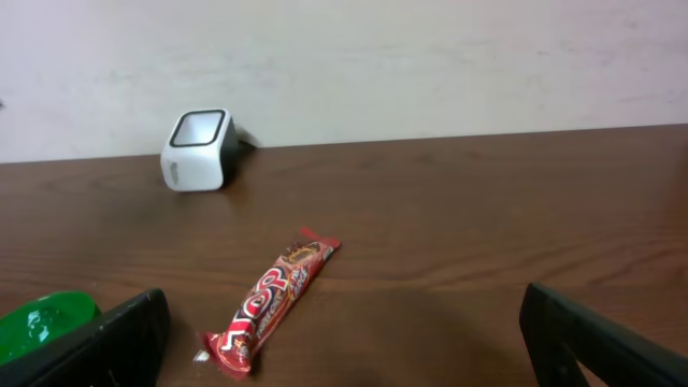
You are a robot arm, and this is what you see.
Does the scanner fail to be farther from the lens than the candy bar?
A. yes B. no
B. no
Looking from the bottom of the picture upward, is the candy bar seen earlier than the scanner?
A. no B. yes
B. yes
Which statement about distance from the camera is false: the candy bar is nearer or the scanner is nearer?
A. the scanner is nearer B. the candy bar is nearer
A. the scanner is nearer
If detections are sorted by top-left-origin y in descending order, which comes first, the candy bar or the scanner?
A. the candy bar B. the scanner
A. the candy bar
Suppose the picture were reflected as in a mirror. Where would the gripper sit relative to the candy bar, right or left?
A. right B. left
B. left
